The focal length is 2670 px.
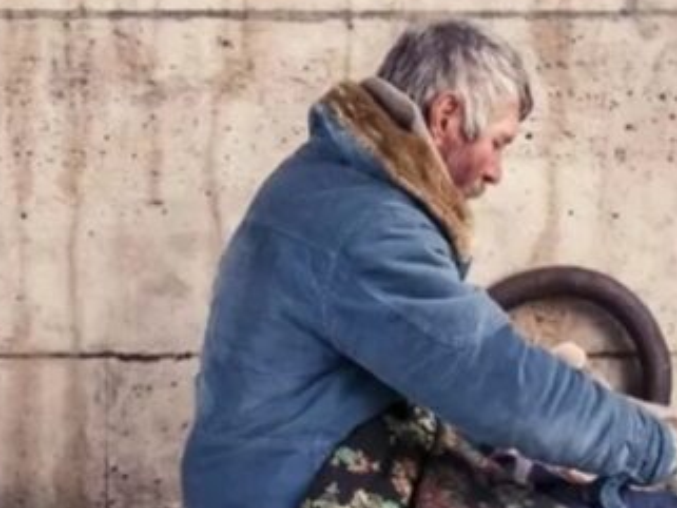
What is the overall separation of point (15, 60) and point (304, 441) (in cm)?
154

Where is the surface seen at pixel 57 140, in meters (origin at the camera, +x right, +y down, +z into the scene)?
(-0.69, -0.28, 6.60)

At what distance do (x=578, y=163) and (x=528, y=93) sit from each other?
3.79ft

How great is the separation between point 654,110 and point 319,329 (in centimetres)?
159

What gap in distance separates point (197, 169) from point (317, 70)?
386mm

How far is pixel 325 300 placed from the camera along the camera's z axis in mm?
5401

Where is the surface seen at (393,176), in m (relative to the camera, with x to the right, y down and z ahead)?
(0.11, -0.16, 5.41)

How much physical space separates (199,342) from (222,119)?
1.84 feet

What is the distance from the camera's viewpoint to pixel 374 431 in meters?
5.55

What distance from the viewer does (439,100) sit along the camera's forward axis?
5536 millimetres

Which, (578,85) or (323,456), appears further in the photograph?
(578,85)

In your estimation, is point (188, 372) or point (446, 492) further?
point (188, 372)

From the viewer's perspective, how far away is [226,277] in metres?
5.60

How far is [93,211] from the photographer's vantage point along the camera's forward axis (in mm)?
6617

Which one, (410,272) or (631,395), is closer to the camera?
(410,272)

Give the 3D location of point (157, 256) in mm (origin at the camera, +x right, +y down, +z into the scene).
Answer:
(-450, 5, 6626)

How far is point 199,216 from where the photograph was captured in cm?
664

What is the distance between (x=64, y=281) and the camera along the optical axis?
6.62 m

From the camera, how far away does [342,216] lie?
17.7 ft

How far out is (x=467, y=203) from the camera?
18.4ft

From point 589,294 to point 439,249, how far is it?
124cm
